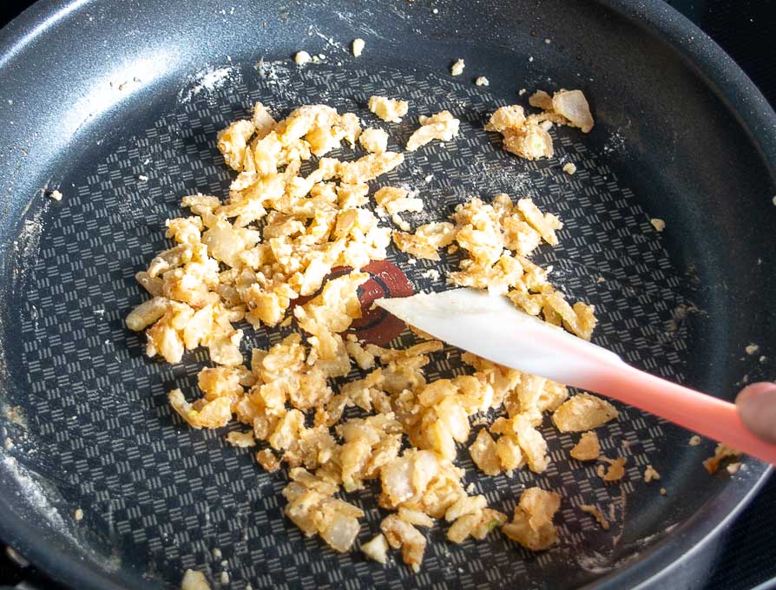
What depth would a depth sensor at the camera report for the crumbly food mixture? Answer in a sentence. It's about 16.1 inches away.
Depth estimate for the white spatula head, please. Tell me briefly. Approximately 15.5 inches.
Estimate depth: the point at <506, 253>. Tell me briefly. Roughly 16.9 inches.
Judging from the image, how far is the crumbly food mixture at <318, 357> from the white spatula head at <502, 334>? Tell me briefly. Somewhere around 2.4 inches.
From where this photo was taken, how far away is the point at <568, 161>? Tell me briefly. 17.9 inches, roughly.
Depth estimate for the point at <437, 435>, please. Tell me briefly. 15.4 inches or so.
Estimate depth: the point at <134, 446>. Tell me briefly. 15.9 inches or so.
I'd like to know the distance between the point at <437, 435> and the point at <134, 446>. Tell me briefly. Best guess: 3.8 inches.
